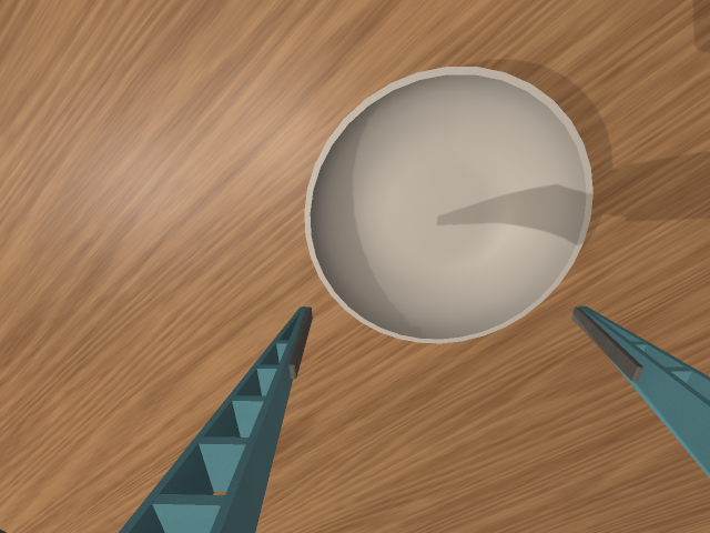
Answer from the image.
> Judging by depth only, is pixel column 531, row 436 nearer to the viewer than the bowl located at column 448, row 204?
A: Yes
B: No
B
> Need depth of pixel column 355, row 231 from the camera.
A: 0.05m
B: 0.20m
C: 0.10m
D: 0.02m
B
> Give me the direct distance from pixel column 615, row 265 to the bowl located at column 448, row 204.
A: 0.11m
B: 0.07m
A
